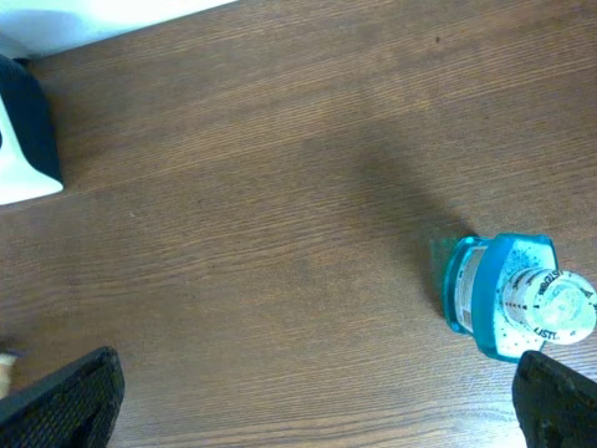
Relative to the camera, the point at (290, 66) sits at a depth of 37.4 cm.
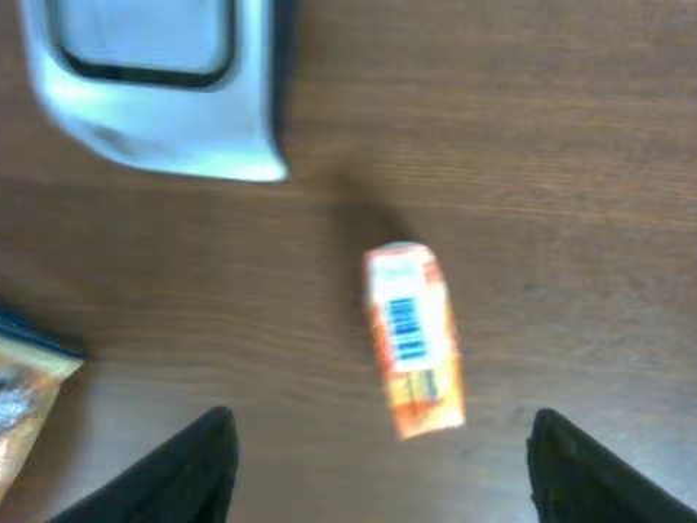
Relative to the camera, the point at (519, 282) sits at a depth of 22.7 cm.
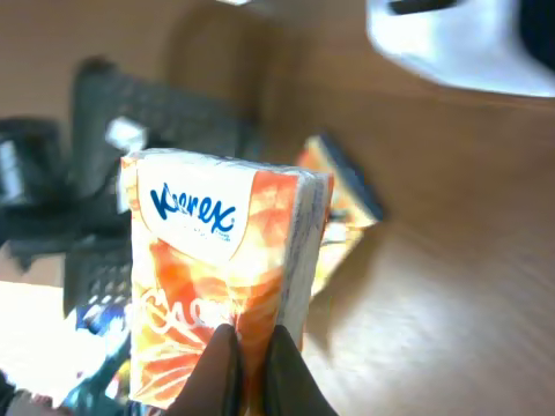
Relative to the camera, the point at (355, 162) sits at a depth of 33.3 cm.
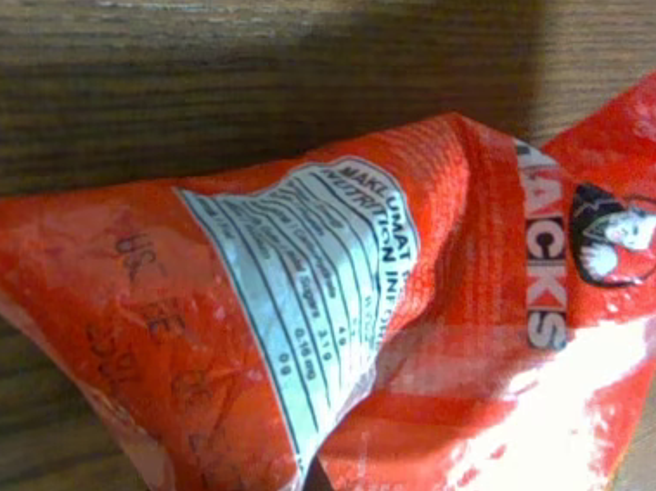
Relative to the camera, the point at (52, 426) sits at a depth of 9.0 cm.
